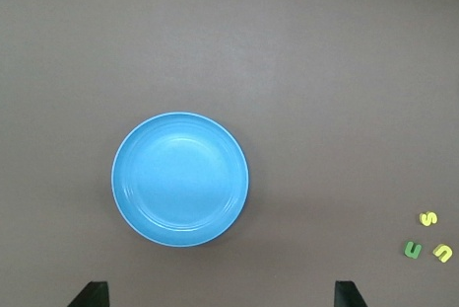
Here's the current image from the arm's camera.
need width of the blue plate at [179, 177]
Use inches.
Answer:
7.8 inches
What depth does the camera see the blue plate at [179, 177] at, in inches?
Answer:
22.6 inches
